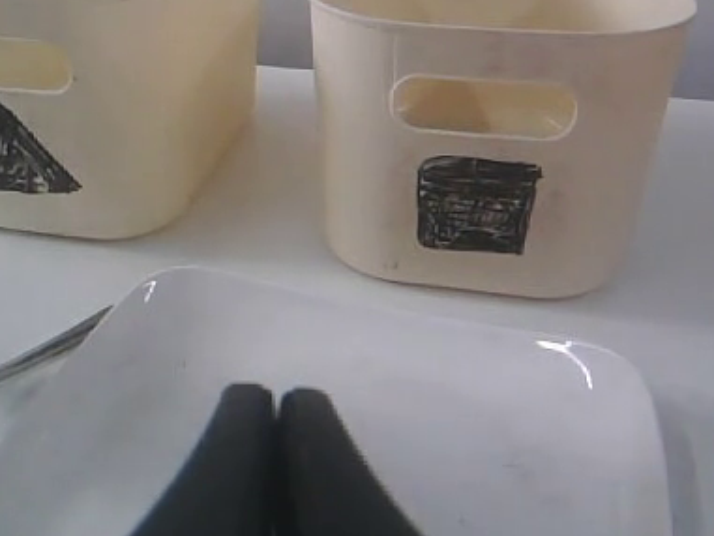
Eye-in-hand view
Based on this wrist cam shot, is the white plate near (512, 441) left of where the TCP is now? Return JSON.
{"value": false}
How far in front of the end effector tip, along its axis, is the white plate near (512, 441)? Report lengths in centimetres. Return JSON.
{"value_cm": 20.7}
